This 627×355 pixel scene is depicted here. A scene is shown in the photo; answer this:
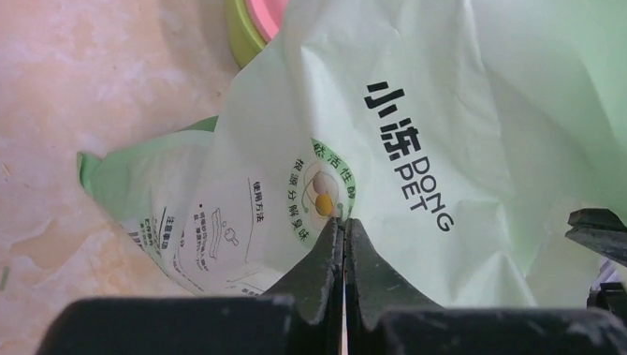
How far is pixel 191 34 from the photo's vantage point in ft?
1.242

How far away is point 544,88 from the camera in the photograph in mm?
142

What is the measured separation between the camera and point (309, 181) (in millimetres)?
159

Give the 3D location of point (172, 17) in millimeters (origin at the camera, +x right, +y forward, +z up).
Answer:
(-126, 373, 145)

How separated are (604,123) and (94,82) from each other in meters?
0.337

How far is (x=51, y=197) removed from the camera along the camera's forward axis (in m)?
0.292

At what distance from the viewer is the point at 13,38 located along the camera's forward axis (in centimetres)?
30.6

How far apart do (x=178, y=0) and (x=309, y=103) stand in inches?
11.58

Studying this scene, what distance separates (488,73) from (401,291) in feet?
0.337

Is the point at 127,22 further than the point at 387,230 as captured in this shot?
Yes

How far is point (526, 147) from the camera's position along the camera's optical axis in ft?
0.504

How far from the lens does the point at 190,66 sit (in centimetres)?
37.0

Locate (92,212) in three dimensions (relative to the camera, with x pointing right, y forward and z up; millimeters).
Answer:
(-158, 302, -25)

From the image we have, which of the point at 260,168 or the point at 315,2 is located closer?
the point at 315,2

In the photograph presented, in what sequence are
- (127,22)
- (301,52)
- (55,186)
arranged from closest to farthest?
(301,52) → (55,186) → (127,22)

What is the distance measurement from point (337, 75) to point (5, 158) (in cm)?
25.4

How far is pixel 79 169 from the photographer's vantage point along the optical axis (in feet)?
1.000

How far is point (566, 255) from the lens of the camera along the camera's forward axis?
0.160 meters

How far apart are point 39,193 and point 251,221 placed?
186 mm

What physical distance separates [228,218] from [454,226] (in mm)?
106

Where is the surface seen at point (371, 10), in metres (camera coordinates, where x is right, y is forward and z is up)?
(0.022, 0.148, 0.062)

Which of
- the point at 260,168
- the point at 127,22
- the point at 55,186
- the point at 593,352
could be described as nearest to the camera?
the point at 593,352

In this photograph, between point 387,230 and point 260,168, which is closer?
point 387,230
